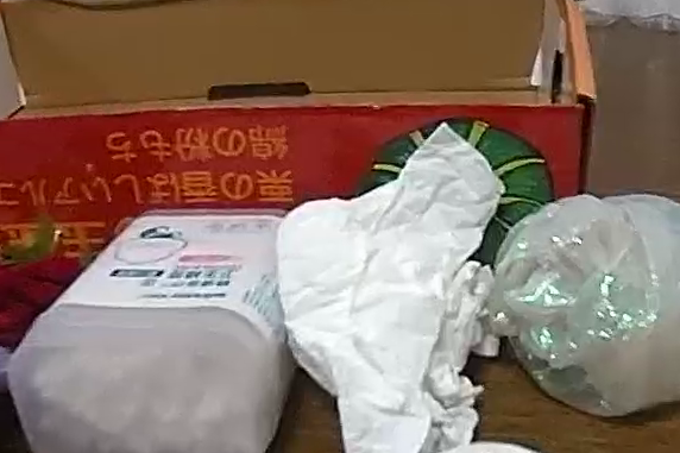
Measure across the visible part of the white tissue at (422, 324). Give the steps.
Actual size ~ 6.8 cm
Opposite edges: (361, 195), (473, 431)
Size in the image = sqrt((473 - 361)**2 + (431 - 195)**2) = 261 px
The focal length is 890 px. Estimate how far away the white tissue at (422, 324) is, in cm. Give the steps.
Depth = focal length * actual size / size in the image = 890 * 6.8 / 261 = 23.2 cm
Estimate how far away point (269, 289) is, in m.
0.222
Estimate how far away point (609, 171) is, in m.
0.387
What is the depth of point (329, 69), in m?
0.460
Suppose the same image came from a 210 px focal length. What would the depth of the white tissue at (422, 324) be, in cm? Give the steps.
Depth = focal length * actual size / size in the image = 210 * 6.8 / 261 = 5.5 cm
